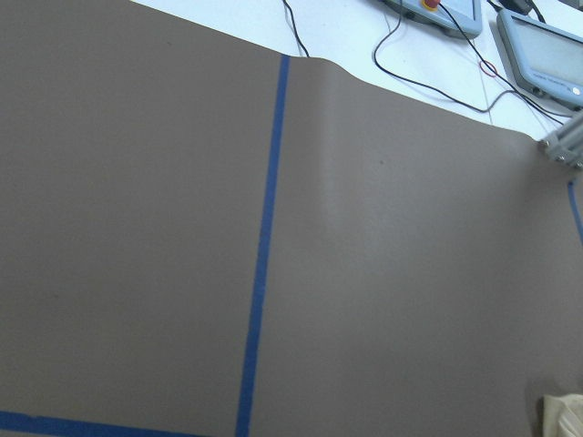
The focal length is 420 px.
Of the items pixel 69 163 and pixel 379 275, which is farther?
pixel 379 275

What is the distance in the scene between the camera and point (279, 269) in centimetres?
35.9

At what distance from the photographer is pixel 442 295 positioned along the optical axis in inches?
15.83

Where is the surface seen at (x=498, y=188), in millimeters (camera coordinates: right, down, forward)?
(246, -39, 503)

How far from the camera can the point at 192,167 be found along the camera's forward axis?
0.378 metres

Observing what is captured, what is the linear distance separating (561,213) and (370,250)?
290 mm

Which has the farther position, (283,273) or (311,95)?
(311,95)

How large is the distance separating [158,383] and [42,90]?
0.265 m

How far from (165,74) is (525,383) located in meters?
0.448

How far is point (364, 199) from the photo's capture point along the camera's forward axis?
0.426 m

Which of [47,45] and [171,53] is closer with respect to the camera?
[47,45]

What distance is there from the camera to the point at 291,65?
1.583ft

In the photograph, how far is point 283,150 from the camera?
1.381 feet

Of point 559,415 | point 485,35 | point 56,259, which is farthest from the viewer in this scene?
point 485,35

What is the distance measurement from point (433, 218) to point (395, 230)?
0.053 metres

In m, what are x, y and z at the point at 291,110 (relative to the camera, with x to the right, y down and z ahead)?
(-0.001, -0.117, 0.449)

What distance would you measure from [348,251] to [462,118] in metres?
0.276

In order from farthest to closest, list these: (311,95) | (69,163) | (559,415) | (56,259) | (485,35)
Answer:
(485,35)
(311,95)
(559,415)
(69,163)
(56,259)

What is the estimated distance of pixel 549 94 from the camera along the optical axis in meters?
0.819

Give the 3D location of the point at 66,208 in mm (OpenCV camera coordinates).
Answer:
(-173, -10, 323)

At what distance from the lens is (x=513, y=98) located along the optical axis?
2.640ft

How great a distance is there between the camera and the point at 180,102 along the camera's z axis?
1.332 feet

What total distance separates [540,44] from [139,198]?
3.010 ft
